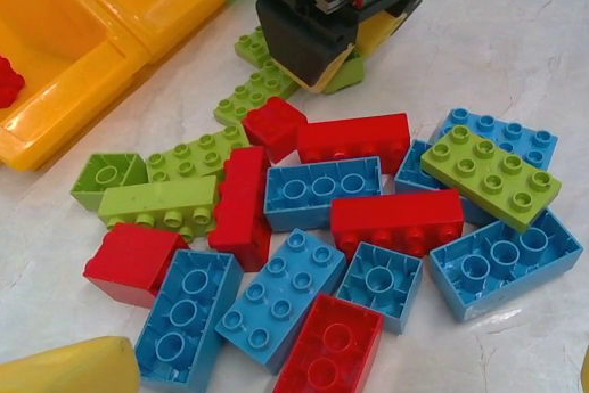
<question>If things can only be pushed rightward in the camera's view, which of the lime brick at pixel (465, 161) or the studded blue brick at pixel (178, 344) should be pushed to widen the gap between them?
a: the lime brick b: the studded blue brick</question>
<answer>a</answer>
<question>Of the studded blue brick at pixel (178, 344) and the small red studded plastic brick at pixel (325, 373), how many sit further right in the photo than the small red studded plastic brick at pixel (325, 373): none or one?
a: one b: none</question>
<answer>b</answer>
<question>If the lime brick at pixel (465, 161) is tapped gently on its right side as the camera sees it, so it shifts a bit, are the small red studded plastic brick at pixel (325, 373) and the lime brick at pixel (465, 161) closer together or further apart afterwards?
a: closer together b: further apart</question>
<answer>a</answer>
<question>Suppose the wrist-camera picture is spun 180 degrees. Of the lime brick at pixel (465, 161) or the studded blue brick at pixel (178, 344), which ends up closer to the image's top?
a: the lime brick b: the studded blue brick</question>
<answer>b</answer>
